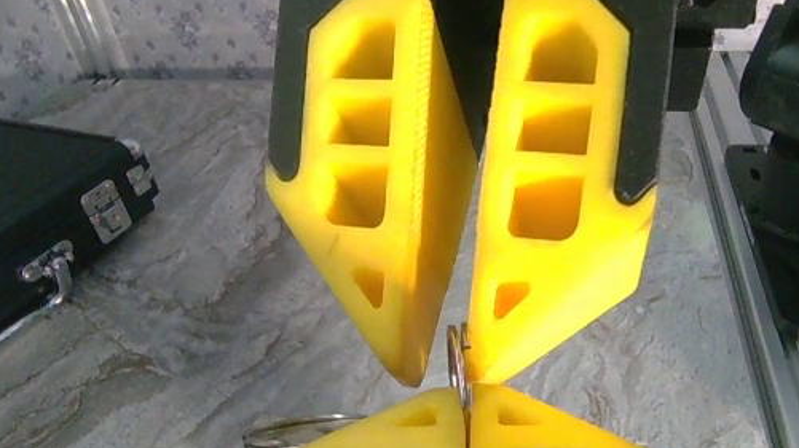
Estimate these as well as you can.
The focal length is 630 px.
**I need the distance between the fingertips and the black case at x=26, y=192.**
About 17.0 in

